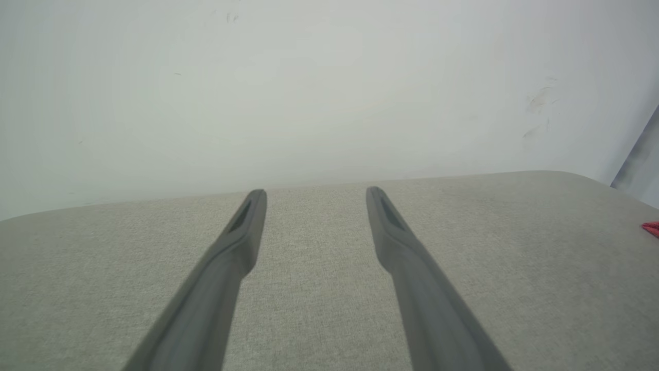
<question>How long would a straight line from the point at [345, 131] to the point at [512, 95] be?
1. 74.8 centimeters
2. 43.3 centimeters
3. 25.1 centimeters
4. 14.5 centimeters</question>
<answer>2.</answer>
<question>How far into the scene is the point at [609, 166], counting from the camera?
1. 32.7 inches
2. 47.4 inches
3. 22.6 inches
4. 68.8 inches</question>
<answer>1.</answer>
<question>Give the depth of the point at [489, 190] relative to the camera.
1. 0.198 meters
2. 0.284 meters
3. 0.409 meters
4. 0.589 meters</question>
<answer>3.</answer>
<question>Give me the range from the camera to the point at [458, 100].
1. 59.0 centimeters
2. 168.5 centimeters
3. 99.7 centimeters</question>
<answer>1.</answer>
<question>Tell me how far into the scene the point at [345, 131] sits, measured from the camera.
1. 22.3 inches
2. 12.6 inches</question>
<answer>1.</answer>
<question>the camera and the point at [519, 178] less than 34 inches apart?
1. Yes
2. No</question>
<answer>1.</answer>
